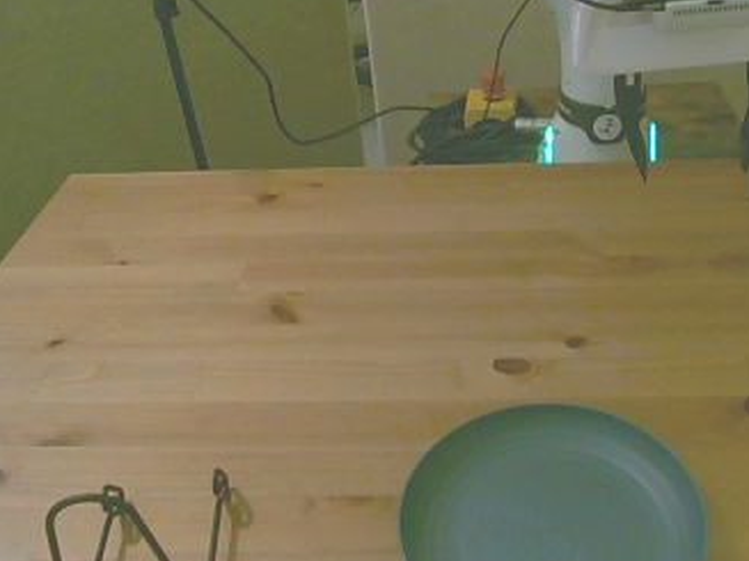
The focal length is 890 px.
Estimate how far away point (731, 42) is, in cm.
69.9
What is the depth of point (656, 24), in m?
0.69
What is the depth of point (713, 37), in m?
0.70
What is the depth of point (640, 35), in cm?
69.8
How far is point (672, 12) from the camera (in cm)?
69.2
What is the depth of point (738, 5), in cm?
68.9
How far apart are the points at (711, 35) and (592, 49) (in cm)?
9.3
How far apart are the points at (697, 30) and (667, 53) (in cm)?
2.8
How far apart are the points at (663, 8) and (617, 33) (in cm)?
4.0
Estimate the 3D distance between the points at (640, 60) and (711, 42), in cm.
5.7
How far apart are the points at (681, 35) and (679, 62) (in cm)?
2.2
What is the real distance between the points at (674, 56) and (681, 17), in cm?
3.0
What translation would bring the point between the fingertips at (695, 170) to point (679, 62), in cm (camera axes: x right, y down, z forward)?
-2.8, -8.2, -6.0
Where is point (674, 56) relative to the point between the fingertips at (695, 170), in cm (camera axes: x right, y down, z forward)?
-3.2, -8.7, -6.3
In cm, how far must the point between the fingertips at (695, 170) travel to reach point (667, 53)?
11.5
